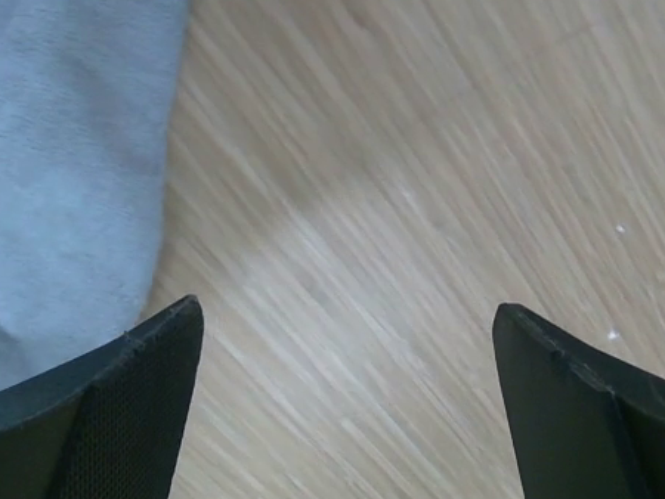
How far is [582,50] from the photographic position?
263 mm

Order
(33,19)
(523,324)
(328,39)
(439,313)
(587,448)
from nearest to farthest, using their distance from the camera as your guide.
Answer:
1. (587,448)
2. (523,324)
3. (33,19)
4. (328,39)
5. (439,313)

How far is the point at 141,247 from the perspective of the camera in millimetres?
249

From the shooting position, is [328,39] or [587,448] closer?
[587,448]

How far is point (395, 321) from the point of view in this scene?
11.76 inches

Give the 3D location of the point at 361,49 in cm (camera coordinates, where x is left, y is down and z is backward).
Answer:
(-1.3, -8.7, -25.2)

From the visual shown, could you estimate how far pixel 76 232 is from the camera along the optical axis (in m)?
0.235

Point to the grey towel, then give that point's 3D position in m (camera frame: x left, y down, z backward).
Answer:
(25, 105), at (0.102, -0.048, -0.198)

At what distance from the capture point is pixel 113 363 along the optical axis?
0.102 meters

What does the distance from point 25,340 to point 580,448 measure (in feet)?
0.798

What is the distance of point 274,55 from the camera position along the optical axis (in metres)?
0.249

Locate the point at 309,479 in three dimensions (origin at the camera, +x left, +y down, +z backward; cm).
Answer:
(1.2, 12.8, -32.6)

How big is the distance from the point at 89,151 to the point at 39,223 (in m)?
0.038

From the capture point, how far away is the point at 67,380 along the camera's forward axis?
0.095 m

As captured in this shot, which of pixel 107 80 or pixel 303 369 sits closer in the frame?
pixel 107 80

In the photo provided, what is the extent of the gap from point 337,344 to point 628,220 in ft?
0.544

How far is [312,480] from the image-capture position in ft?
1.071
